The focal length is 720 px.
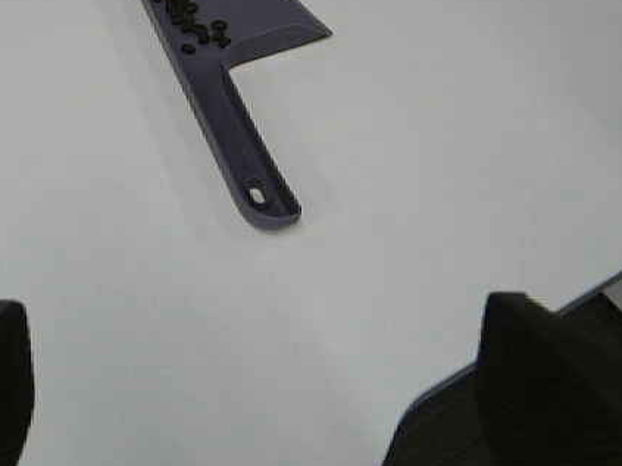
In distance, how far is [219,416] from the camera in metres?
0.36

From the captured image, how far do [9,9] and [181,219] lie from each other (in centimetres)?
23.0

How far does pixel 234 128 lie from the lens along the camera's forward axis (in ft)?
1.48

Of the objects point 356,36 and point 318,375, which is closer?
point 318,375

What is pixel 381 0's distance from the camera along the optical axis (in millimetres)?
525

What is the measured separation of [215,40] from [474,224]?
0.22 meters

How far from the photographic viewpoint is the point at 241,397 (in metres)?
0.36

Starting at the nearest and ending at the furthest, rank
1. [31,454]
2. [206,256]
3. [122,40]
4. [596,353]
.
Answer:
[596,353] < [31,454] < [206,256] < [122,40]

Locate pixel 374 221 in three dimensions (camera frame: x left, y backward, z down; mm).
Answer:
(-36, -423, -7)

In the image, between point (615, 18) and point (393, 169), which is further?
point (615, 18)

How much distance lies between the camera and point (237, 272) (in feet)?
1.31

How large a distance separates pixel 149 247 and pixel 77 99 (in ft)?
0.42

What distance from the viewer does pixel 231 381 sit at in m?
0.37

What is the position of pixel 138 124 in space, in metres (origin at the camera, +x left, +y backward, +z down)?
(0.110, -0.454, -0.069)

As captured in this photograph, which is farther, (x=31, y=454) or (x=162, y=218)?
(x=162, y=218)

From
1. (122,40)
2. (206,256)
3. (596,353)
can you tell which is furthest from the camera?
(122,40)

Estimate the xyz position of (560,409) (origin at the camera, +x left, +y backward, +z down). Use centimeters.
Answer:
(-3.2, -10.0, 2.2)

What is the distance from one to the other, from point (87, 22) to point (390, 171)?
0.801 ft

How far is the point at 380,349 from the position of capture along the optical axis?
14.97 inches

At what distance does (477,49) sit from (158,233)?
0.25m

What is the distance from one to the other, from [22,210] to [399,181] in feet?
0.73

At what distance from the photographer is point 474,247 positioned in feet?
1.36

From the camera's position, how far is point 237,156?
0.44m
